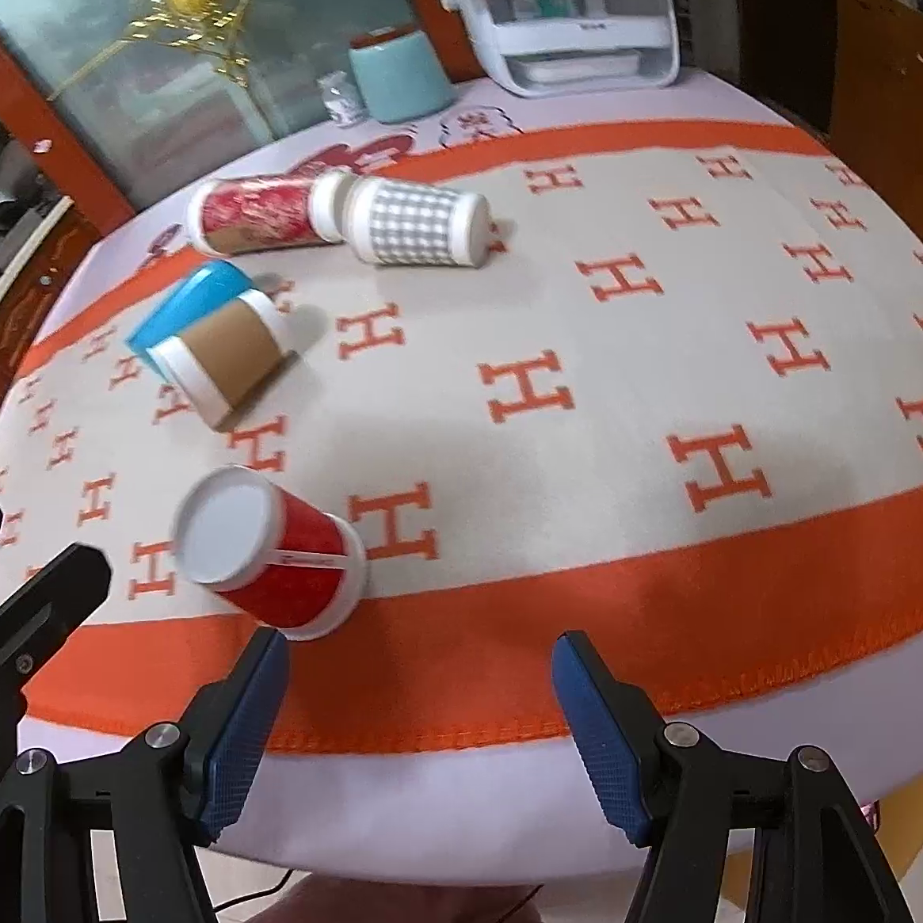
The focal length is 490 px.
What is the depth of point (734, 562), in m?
0.189
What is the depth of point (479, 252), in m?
0.296
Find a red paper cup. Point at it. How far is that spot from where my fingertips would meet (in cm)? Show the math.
Where the fingertips would meet: pixel (424, 652), depth ≈ 12.9 cm
Red paper cup: pixel (255, 544), depth ≈ 17.5 cm
Forward = object depth − fingertip depth = 17.5 − 12.9 = 4.6 cm
Right of the fingertips ≈ -6.3 cm
Down from the fingertips ≈ -2.7 cm
Total distance = √(forward² + right² + down²) = √(4.6² + (-6.3)² + (-2.7)²) = 8.3 cm
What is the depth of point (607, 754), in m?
0.079
